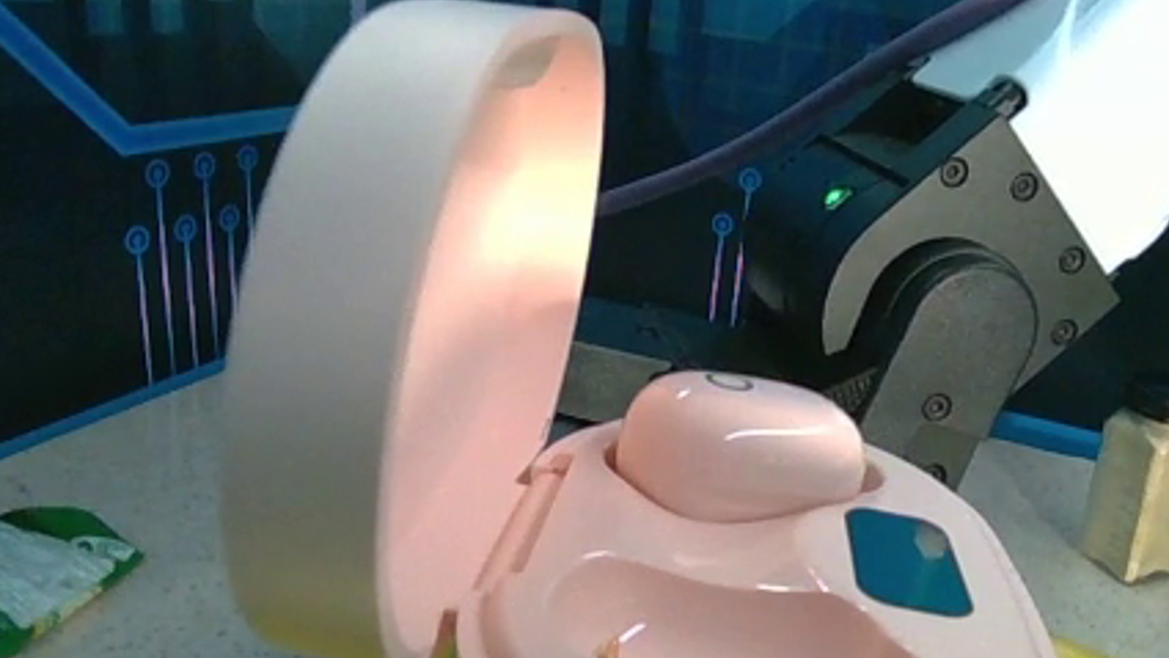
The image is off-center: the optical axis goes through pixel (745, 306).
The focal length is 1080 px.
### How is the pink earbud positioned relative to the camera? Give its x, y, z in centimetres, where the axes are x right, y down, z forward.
-0.2, 1.0, 7.9

